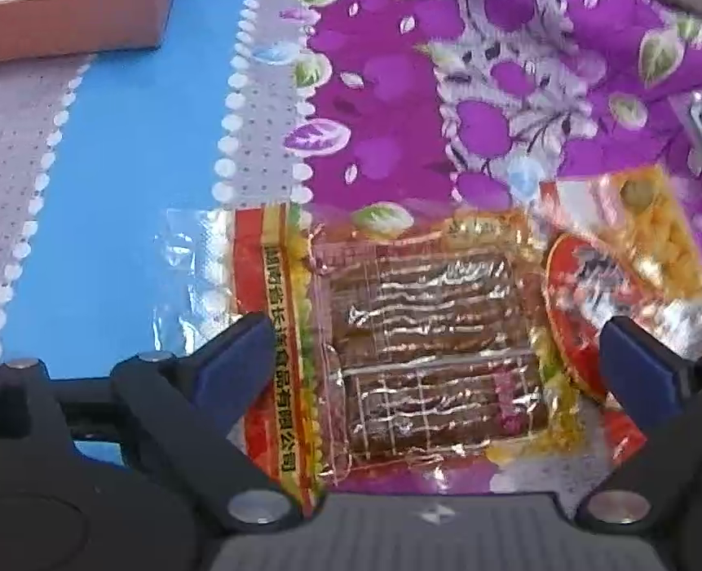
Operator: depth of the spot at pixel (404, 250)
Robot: Around 0.177 m.
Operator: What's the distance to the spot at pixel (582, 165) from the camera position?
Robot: That's 0.204 m.
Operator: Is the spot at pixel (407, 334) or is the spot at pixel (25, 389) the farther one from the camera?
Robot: I'd go with the spot at pixel (407, 334).
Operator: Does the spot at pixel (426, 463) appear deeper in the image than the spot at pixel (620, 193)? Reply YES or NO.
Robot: NO
